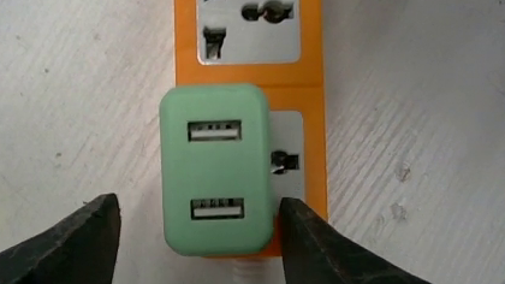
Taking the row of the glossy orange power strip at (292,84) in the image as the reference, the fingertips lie below it.
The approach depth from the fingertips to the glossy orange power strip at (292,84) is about 0.034 m.
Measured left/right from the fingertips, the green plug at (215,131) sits 0.005 m right.
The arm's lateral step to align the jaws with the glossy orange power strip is 0.030 m right.
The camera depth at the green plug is 0.110 m.
